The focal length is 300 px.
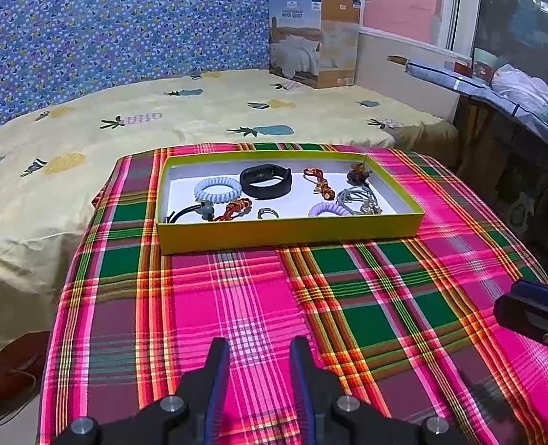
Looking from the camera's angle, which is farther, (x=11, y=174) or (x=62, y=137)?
(x=62, y=137)

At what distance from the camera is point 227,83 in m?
1.299

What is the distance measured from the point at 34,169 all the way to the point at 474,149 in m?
1.344

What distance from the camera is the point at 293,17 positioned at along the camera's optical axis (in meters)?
1.281

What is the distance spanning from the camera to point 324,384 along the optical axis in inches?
3.26

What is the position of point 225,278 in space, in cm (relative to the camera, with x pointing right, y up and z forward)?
(-4.0, -4.6, 24.4)

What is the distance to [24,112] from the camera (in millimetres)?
904

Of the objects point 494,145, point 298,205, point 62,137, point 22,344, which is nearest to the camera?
point 298,205

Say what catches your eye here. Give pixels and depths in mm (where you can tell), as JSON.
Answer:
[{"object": "pineapple quilt", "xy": [18, 187], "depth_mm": 475}, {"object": "black band", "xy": [266, 181]}]

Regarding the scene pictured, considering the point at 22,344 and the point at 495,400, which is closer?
the point at 495,400

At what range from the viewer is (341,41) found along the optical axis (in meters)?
1.311

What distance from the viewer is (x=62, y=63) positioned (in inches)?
36.24

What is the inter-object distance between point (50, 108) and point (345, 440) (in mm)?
1433

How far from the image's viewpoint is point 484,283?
0.899ft

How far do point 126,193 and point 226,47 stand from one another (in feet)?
4.543

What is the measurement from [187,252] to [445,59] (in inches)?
57.45

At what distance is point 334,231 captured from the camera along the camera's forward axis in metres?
0.289

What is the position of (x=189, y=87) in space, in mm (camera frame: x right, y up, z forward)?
(-363, 618, 1213)
